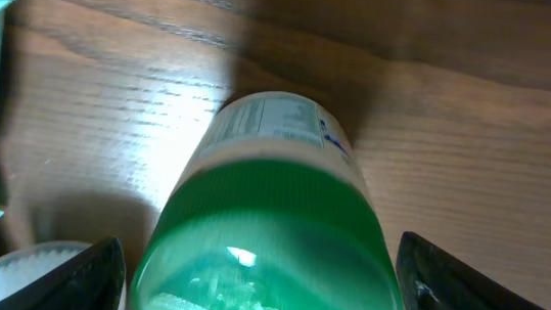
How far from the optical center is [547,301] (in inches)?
7.49

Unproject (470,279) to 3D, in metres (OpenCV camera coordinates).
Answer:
(0.039, 0.025, 0.070)

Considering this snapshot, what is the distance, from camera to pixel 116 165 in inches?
6.34

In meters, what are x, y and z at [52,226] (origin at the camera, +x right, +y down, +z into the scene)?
(-0.127, 0.041, 0.181)

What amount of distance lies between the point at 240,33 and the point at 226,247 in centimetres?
8.9

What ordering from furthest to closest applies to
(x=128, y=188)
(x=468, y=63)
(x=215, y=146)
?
(x=128, y=188), (x=468, y=63), (x=215, y=146)

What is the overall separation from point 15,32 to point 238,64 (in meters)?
0.097

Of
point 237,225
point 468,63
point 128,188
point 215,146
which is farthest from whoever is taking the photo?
point 128,188

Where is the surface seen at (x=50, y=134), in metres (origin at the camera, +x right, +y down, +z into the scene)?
(-0.110, -0.010, 0.154)

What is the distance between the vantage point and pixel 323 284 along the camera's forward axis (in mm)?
74

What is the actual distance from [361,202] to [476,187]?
0.296 feet

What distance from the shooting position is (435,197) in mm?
163

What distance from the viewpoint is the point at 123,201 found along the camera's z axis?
171mm

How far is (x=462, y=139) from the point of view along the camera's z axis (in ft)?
0.488

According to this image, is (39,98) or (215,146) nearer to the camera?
(215,146)

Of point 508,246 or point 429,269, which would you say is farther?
point 508,246

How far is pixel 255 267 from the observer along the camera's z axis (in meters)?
0.074

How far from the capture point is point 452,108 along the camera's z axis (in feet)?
0.467

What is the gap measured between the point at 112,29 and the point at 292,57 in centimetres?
7.5

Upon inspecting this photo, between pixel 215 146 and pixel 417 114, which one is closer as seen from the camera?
pixel 215 146

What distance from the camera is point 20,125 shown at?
0.152m

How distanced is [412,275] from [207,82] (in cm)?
10.4

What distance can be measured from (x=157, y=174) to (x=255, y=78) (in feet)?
0.228
